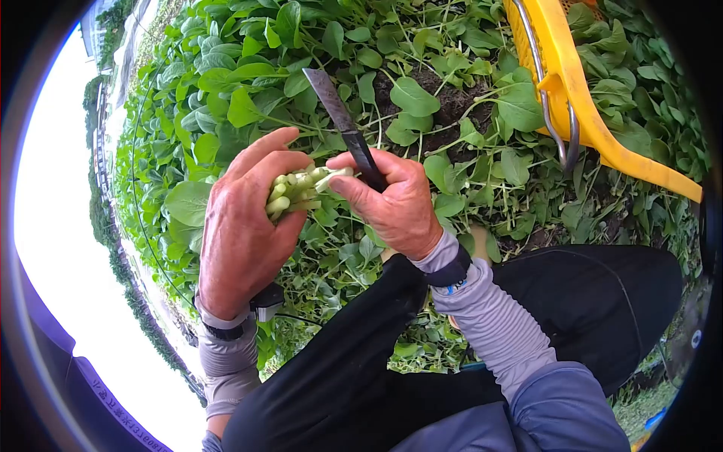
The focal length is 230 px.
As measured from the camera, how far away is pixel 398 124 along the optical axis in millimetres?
366

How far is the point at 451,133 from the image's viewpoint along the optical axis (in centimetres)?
36.7

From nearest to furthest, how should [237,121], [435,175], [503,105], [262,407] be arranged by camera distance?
[262,407] < [503,105] < [237,121] < [435,175]

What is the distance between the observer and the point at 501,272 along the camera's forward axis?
1.207 ft

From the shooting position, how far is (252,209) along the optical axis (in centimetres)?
14.9

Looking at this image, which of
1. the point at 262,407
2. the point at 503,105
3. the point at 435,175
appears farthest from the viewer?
the point at 435,175

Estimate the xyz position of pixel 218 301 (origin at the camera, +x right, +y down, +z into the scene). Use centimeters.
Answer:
(-12.5, 6.4, 15.9)

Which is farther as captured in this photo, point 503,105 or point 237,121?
point 237,121

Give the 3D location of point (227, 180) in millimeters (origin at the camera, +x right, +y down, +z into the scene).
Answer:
(-107, -35, 153)

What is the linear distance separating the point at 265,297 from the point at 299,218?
0.094m

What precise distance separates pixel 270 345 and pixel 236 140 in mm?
636

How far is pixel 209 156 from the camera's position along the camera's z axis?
1.046 ft

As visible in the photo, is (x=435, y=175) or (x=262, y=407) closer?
(x=262, y=407)

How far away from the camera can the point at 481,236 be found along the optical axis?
452 millimetres

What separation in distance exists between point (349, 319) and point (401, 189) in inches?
6.81

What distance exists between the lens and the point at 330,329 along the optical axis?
10.19 inches

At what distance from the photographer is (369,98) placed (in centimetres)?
36.6

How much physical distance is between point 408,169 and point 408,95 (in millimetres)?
162

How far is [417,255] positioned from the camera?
0.781 ft

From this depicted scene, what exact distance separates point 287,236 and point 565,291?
411 mm

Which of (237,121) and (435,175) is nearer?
(237,121)

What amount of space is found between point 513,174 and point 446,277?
242 millimetres

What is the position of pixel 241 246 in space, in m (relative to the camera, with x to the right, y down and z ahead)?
(-0.090, 0.015, 0.149)
